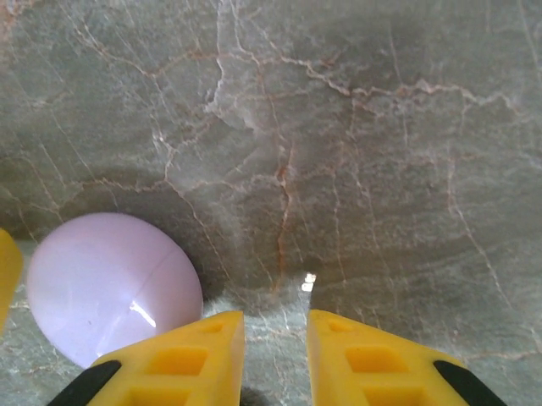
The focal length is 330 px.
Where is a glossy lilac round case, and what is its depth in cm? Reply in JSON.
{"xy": [114, 288], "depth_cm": 8.0}
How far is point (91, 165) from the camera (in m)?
0.093
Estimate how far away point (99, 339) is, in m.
0.083
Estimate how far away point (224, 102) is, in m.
0.080
